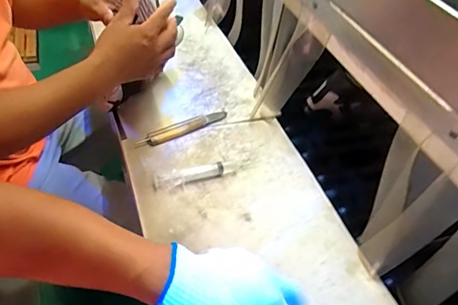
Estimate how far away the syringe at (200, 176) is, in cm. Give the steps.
Opposite edges: (153, 184), (247, 163)
Actual span ≈ 15.5 cm
Apparent span = sqrt((247 - 153)^2 + (184 - 163)^2) = 96 px
Focal length ≈ 420 px
Depth = focal length * actual span / apparent span = 420 * 15.5 / 96 = 67.8 cm
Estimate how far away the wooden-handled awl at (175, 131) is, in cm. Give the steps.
Opposite edges: (135, 146), (227, 113)
Actual span ≈ 17.7 cm
Apparent span = sqrt((227 - 135)^2 + (146 - 113)^2) = 98 px
Depth = focal length * actual span / apparent span = 420 * 17.7 / 98 = 75.9 cm
